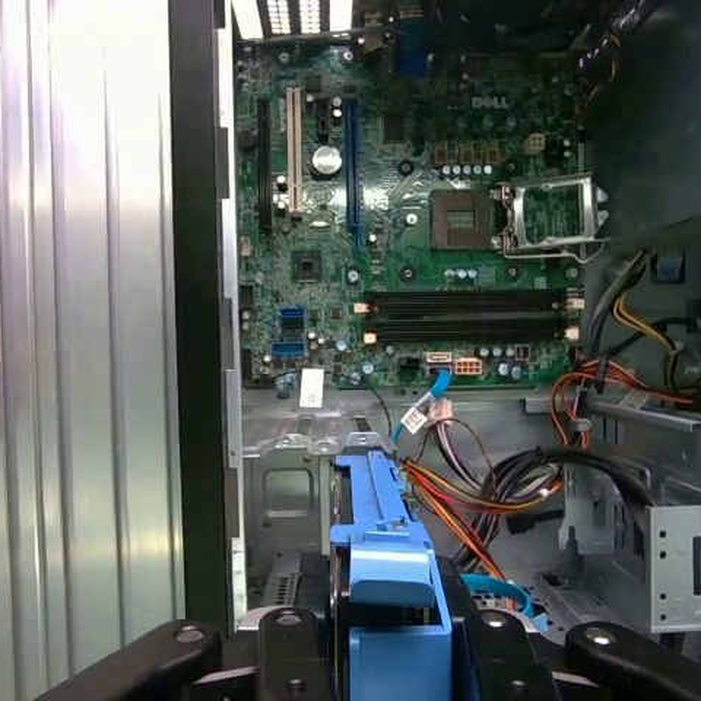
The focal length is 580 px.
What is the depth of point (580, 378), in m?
0.407
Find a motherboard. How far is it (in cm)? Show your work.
Pixel: (397, 174)
Opposite edges: (413, 56), (416, 384)
Span in pixels = sqrt((416 - 413)^2 + (384 - 56)^2) = 328 px
Physical span ≈ 23.0 cm
Distance from the camera = focal length * physical span / span in pixels = 580 * 23.0 / 328 = 40.7 cm
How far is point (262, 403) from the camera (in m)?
0.414
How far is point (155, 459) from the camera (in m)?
0.426
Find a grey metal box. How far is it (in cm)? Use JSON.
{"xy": [690, 168], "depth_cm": 29.9}
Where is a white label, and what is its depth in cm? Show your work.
Pixel: (314, 376)
Opposite edges: (310, 408), (313, 369)
Span in pixels = sqrt((313 - 310)^2 + (408 - 369)^2) = 39 px
Physical span ≈ 2.5 cm
Distance from the camera = focal length * physical span / span in pixels = 580 * 2.5 / 39 = 37.2 cm
